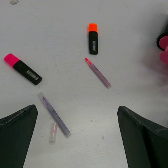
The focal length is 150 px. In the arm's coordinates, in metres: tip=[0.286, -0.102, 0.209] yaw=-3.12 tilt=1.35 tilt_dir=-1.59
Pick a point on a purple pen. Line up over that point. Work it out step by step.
Purple pen: pixel (55, 114)
Spot straight below the gripper: (64, 139)
Offset right in the picture ≈ -0.024 m
Offset up in the picture ≈ 0.052 m
Picture right, in the arm's axes = (cos(yaw), sin(yaw)) = (cos(-3.12), sin(-3.12)) = (-1.000, -0.022)
Picture up, in the arm's axes = (-sin(yaw), cos(yaw)) = (0.022, -1.000)
Move = offset right · picture right + offset up · picture up = -0.024 · (-1.000, -0.022) + 0.052 · (0.022, -1.000) = (0.025, -0.051) m
Goal = tip + move = (0.286, -0.102) + (0.025, -0.051) = (0.311, -0.153) m
Length of the move = √(0.025² + (-0.051)²) = 0.057 m
Lined up before moving (within 0.02 m)? 0.057 ≥ 0.02, so no
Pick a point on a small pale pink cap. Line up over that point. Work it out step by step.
Small pale pink cap: pixel (53, 131)
Spot straight below the gripper: (64, 139)
Offset right in the picture ≈ -0.025 m
Offset up in the picture ≈ 0.015 m
Picture right, in the arm's axes = (cos(yaw), sin(yaw)) = (cos(-3.12), sin(-3.12)) = (-1.000, -0.022)
Picture up, in the arm's axes = (-sin(yaw), cos(yaw)) = (0.022, -1.000)
Move = offset right · picture right + offset up · picture up = -0.025 · (-1.000, -0.022) + 0.015 · (0.022, -1.000) = (0.025, -0.014) m
Goal = tip + move = (0.286, -0.102) + (0.025, -0.014) = (0.311, -0.116) m
Length of the move = √(0.025² + (-0.014)²) = 0.029 m
Lined up before moving (within 0.02 m)? 0.029 ≥ 0.02, so no
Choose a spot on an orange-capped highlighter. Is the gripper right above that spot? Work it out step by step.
Orange-capped highlighter: pixel (93, 37)
Spot straight below the gripper: (64, 139)
Offset right in the picture ≈ 0.064 m
Offset up in the picture ≈ 0.279 m
Picture right, in the arm's axes = (cos(yaw), sin(yaw)) = (cos(-3.12), sin(-3.12)) = (-1.000, -0.022)
Picture up, in the arm's axes = (-sin(yaw), cos(yaw)) = (0.022, -1.000)
Move = offset right · picture right + offset up · picture up = 0.064 · (-1.000, -0.022) + 0.279 · (0.022, -1.000) = (-0.058, -0.280) m
Goal = tip + move = (0.286, -0.102) + (-0.058, -0.280) = (0.228, -0.382) m
Length of the move = √((-0.058)² + (-0.280)²) = 0.286 m
Lined up (within 0.02 m)? 0.286 ≥ 0.02, so no
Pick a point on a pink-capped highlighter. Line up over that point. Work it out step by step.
Pink-capped highlighter: pixel (22, 68)
Spot straight below the gripper: (64, 139)
Offset right in the picture ≈ -0.111 m
Offset up in the picture ≈ 0.156 m
Picture right, in the arm's axes = (cos(yaw), sin(yaw)) = (cos(-3.12), sin(-3.12)) = (-1.000, -0.022)
Picture up, in the arm's axes = (-sin(yaw), cos(yaw)) = (0.022, -1.000)
Move = offset right · picture right + offset up · picture up = -0.111 · (-1.000, -0.022) + 0.156 · (0.022, -1.000) = (0.114, -0.154) m
Goal = tip + move = (0.286, -0.102) + (0.114, -0.154) = (0.400, -0.256) m
Length of the move = √(0.114² + (-0.154)²) = 0.192 m
Lined up before moving (within 0.02 m)? 0.192 ≥ 0.02, so no
